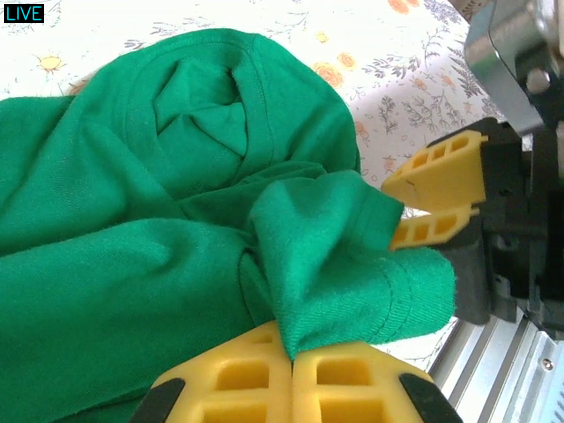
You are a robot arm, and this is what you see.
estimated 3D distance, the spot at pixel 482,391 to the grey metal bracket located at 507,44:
28 centimeters
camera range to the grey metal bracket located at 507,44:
10 centimeters
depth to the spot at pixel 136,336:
14 centimeters
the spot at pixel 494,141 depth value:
17 centimeters
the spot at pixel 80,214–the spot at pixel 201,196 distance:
6 centimeters
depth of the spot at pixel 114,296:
14 centimeters
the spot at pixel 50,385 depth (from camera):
13 centimeters
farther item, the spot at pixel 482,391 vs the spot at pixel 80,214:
the spot at pixel 482,391
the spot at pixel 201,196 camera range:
19 centimeters
